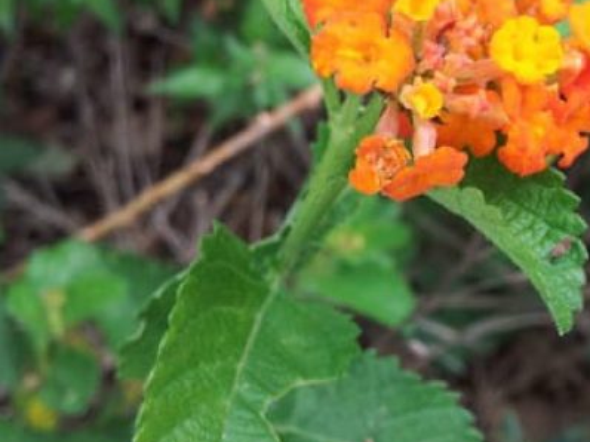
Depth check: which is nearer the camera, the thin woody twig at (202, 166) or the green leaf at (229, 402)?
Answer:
The green leaf
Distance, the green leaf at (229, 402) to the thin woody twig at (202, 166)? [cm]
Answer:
8.9 cm
